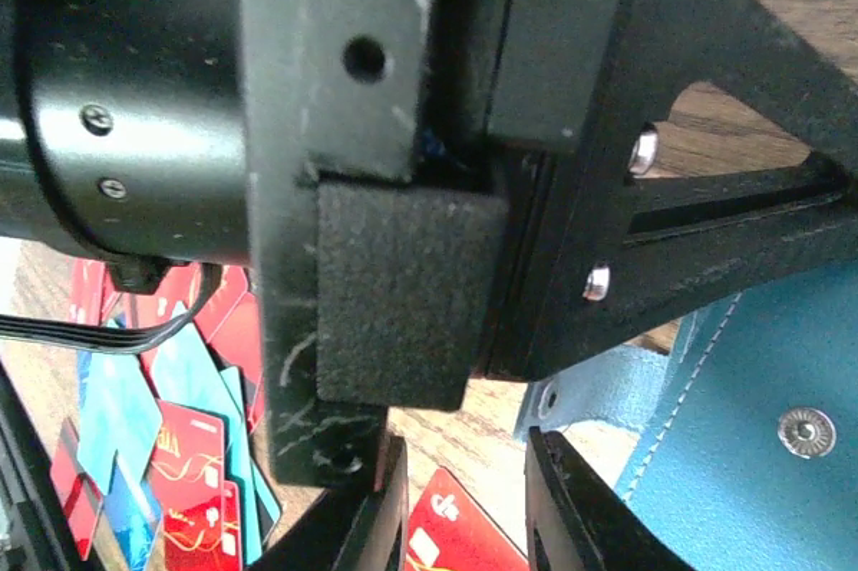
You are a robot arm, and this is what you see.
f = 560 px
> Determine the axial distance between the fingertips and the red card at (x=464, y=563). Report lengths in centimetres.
Roughly 4.6 cm ahead of the tips.
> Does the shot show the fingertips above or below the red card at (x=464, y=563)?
In the shot, the fingertips are above the red card at (x=464, y=563).
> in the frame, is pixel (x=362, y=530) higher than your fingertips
No.
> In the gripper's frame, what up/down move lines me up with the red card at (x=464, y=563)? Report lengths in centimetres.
Move 8.7 cm down.
